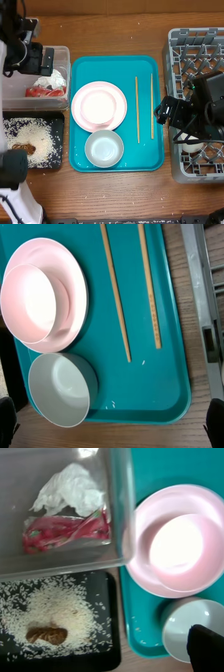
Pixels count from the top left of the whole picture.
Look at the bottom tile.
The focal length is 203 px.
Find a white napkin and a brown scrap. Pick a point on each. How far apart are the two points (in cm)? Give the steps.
White napkin: pixel (69, 491), depth ≈ 28.5 cm
Brown scrap: pixel (45, 633), depth ≈ 35.9 cm
Difference across the image ≈ 23.4 cm
Depth difference = 35.9 - 28.5 = 7.4 cm
Total distance = √(difference across the image² + depth difference²) = √(23.4² + 7.4²) = 24.5 cm
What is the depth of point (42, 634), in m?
0.36
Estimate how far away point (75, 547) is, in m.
0.33
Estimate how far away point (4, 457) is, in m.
0.30
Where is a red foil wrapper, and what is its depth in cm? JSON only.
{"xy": [66, 532], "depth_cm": 31.4}
